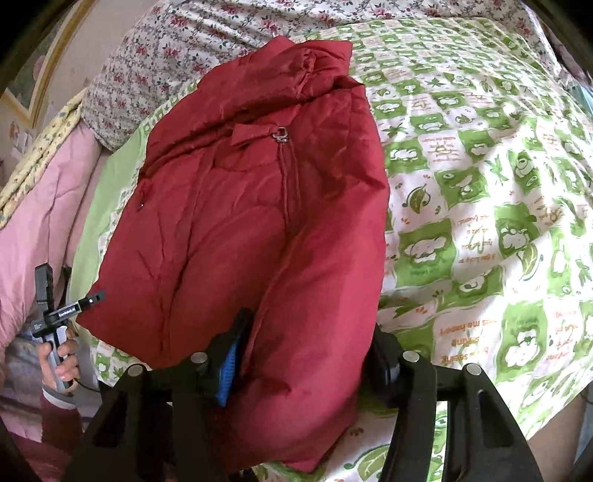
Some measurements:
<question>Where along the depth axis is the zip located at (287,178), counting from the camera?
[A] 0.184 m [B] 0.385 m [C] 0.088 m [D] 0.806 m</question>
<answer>A</answer>
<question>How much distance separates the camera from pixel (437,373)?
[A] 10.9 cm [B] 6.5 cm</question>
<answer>B</answer>
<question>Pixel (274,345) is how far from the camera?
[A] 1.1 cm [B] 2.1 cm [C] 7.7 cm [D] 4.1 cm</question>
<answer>C</answer>
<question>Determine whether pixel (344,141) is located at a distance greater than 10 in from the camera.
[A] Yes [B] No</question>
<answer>B</answer>
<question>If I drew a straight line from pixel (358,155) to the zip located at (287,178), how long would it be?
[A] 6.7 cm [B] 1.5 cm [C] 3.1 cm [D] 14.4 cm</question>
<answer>A</answer>
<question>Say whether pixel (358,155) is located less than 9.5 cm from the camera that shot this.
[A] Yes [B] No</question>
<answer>B</answer>
